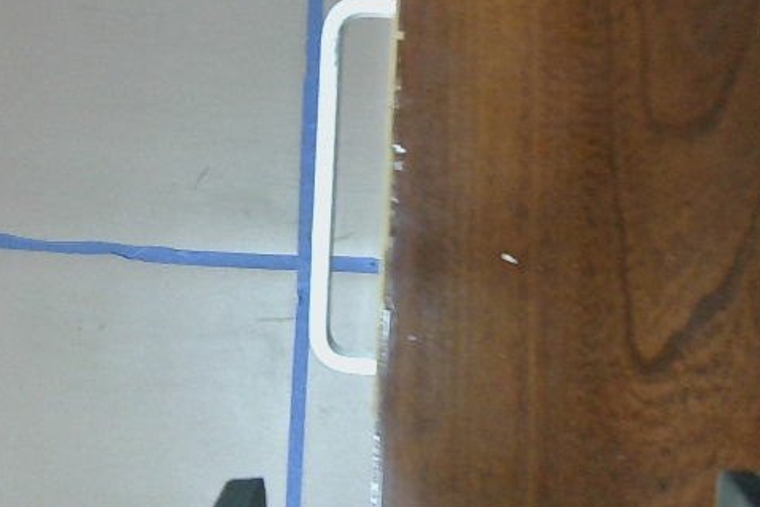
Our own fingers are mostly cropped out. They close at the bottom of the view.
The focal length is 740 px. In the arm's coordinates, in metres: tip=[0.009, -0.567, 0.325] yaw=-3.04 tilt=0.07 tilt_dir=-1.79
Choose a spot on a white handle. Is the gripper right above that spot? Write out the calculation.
White handle: pixel (353, 8)
Spot straight below the gripper: (459, 363)
Offset right in the picture ≈ -0.055 m
Offset up in the picture ≈ 0.182 m
Picture right, in the arm's axes = (cos(yaw), sin(yaw)) = (cos(-3.04), sin(-3.04)) = (-0.995, -0.101)
Picture up, in the arm's axes = (-sin(yaw), cos(yaw)) = (0.101, -0.995)
Move = offset right · picture right + offset up · picture up = -0.055 · (-0.995, -0.101) + 0.182 · (0.101, -0.995) = (0.073, -0.176) m
New position = tip + move = (0.009, -0.567) + (0.073, -0.176) = (0.082, -0.743) m
Length of the move = √(0.073² + (-0.176)²) = 0.191 m
Lined up (within 0.02 m)? 0.191 ≥ 0.02, so no
